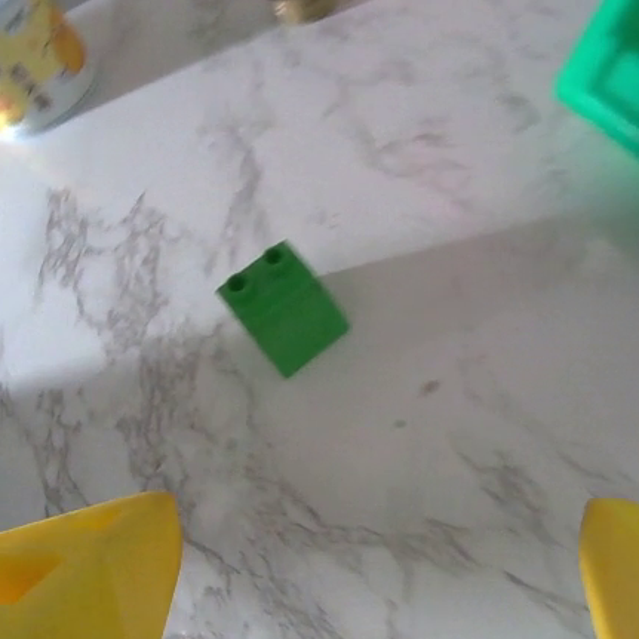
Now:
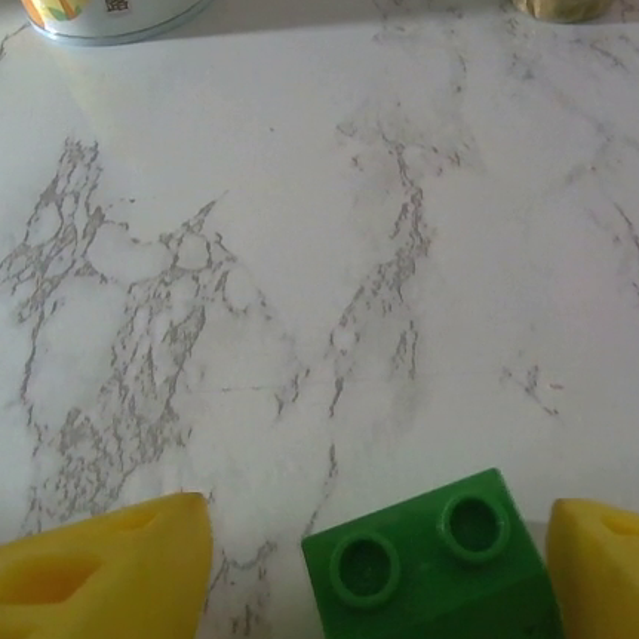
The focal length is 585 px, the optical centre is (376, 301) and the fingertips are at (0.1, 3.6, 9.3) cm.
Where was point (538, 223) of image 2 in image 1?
[314, 142]
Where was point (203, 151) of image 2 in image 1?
[127, 170]
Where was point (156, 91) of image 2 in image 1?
[86, 147]
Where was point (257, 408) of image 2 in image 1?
[197, 276]
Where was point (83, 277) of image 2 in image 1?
[89, 254]
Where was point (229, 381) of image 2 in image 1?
[180, 270]
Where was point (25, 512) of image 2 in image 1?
[105, 356]
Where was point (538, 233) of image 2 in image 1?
[315, 148]
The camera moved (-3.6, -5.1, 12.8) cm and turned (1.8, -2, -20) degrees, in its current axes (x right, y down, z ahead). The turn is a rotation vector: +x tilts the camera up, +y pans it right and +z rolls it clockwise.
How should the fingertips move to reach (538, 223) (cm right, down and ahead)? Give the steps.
Same point in image 1: (314, 142)
Lens distortion: small
Corrected for the turn = (314, 142) rotated by (-1.8, 2, 20) degrees = (389, 153)
Disparity in x = 389 − 538 = -149 px
Pixels from centre = 389 − 376 = 13 px
Depth = (focal length × move right − pixels from centre × move ahead) ÷ disparity = (585 × (-3.6) − 13 × 12.8) ÷ (-149) = (-2106 − 166.4) ÷ (-149) = -2272.4 ÷ (-149) = 15.3 cm
Right of the camera = (x − centre x) × depth ÷ focal length = (538 − 376) × 15.3 ÷ 585 = 4.2 cm
Down from the camera = (y − centre y) × depth ÷ focal length = (223 − 301) × 15.3 ÷ 585 = -2.0 cm
From the fingertips = (right, down, depth) − fingertips = (4.2, -2.0, 15.3) − (0.1, 3.6, 9.3) = (4.1, -5.6, 6.0) cm
If I closed now, would that point be between the fingertips? no
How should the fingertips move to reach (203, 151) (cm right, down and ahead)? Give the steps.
Same point in image 1: (127, 170)
Lens distortion: small, but there's too little parallax to triangulate reliably
Estimated depth ≈ 17.3 cm
Right of the camera = (x − centre x) × depth ÷ focal length = (203 − 376) × 17.3 ÷ 585 = -5.1 cm
Down from the camera = (y − centre y) × depth ÷ focal length = (151 − 301) × 17.3 ÷ 585 = -4.4 cm
From the fingertips = (right, down, depth) − fingertips = (-5.1, -4.4, 17.3) − (0.1, 3.6, 9.3) = (-5.2, -8.0, 8.0) cm
If I closed now, would that point be between the fingertips? no
